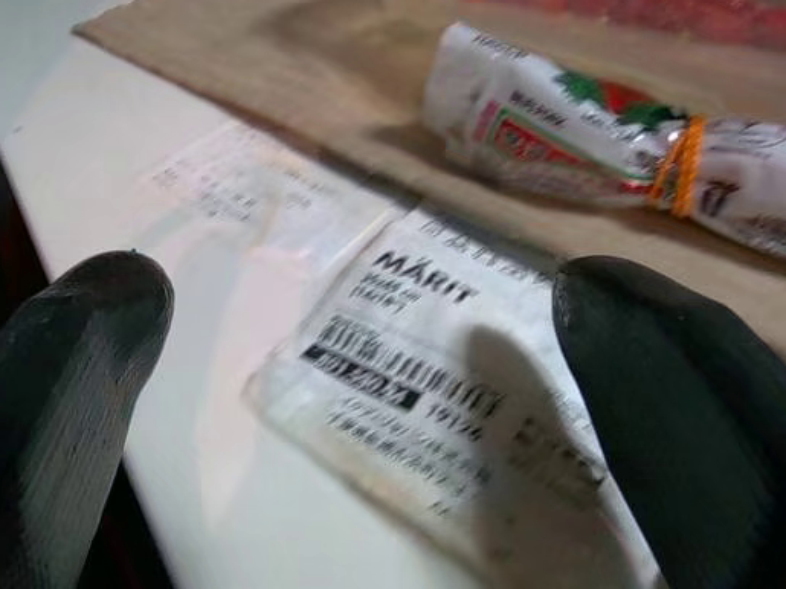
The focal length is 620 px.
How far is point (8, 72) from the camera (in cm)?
26.6
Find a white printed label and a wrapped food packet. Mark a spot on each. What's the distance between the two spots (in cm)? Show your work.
White printed label: at (454, 377), depth ≈ 12.2 cm
Wrapped food packet: at (605, 154), depth ≈ 13.7 cm
Difference across the image ≈ 5.9 cm
Depth difference = 13.7 − 12.2 = 1.5 cm
Total distance = √(difference across the image² + depth difference²) = √(5.9² + 1.5²) = 6.1 cm
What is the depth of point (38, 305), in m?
0.075
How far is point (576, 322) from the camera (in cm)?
9.4
